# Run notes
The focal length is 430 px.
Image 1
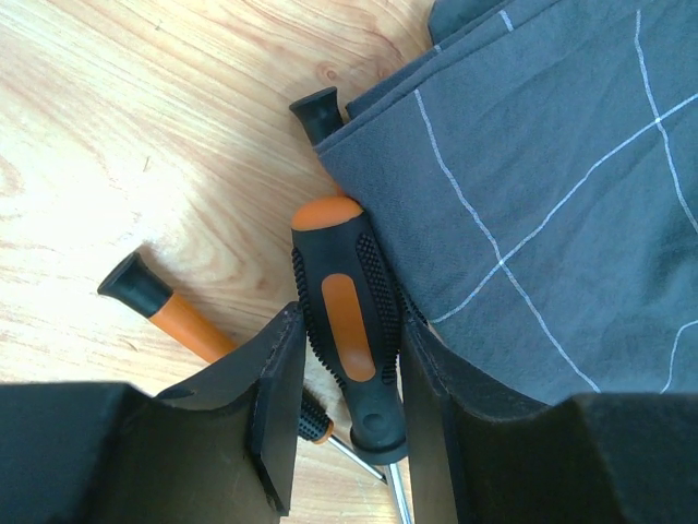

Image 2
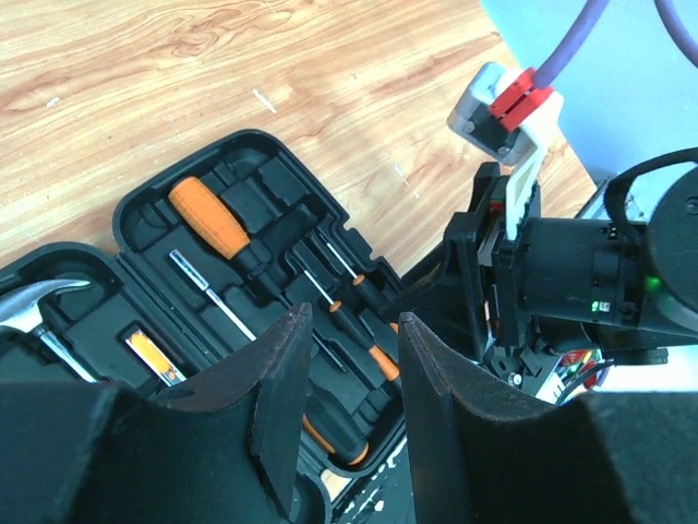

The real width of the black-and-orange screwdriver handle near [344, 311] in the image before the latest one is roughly 30 mm.
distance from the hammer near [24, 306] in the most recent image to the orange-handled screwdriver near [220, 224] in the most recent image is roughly 121 mm
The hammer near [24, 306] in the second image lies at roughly 239 mm from the camera.
